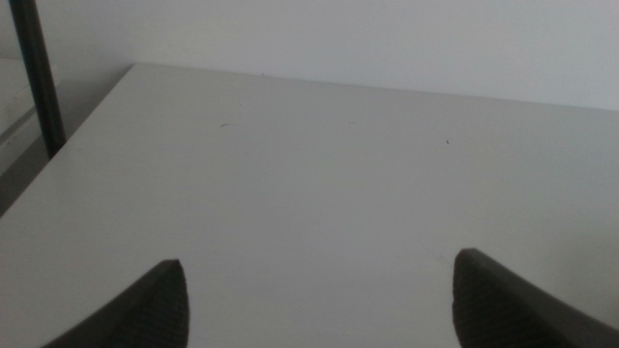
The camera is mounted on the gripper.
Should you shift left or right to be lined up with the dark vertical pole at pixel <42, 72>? left
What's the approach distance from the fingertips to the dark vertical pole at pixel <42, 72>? roughly 11.9 inches
